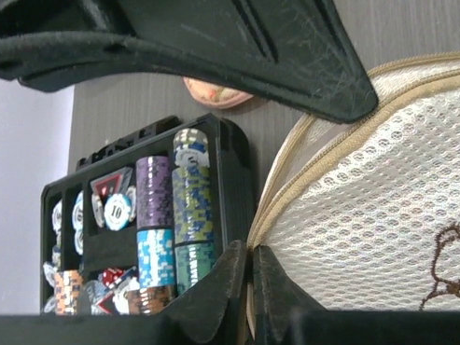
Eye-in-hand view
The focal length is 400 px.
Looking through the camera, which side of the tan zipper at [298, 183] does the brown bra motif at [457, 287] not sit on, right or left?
left

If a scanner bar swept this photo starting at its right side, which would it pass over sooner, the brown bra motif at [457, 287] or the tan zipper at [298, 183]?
the brown bra motif

